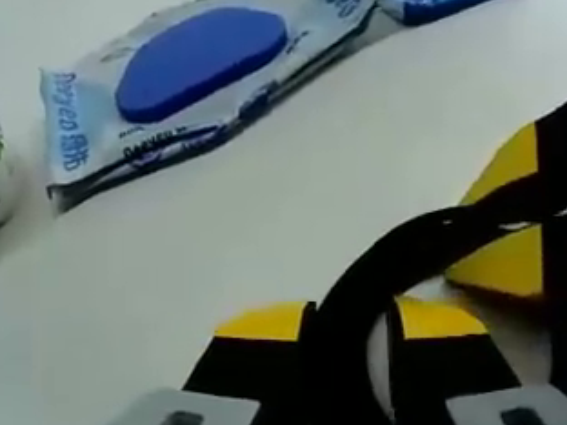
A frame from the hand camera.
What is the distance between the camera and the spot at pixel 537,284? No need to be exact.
0.08 m.
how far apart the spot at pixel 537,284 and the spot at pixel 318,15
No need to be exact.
0.19 m.
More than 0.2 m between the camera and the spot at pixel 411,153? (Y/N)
N.
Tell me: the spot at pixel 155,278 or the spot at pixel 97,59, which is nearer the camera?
The spot at pixel 155,278.
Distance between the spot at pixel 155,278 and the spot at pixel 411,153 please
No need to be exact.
0.12 m.
